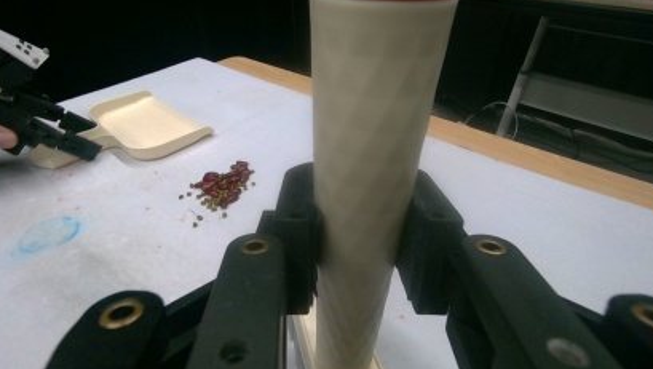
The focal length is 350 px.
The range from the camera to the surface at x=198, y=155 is 16.9 inches.
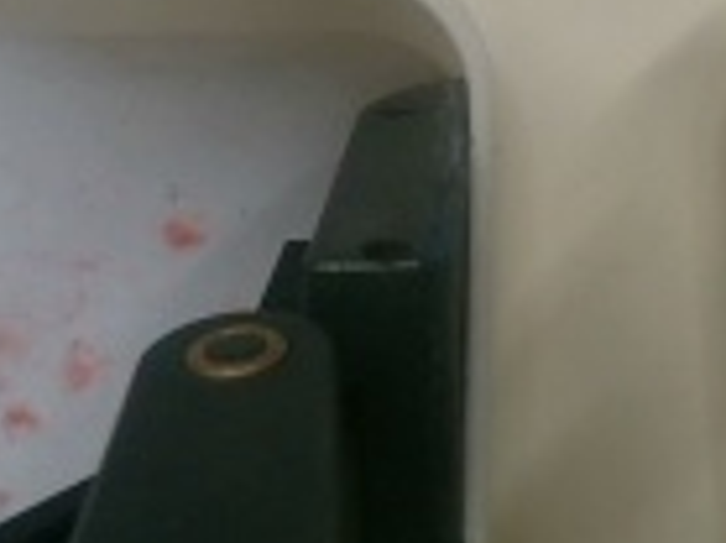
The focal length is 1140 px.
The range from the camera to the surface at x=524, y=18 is 4.2 inches.
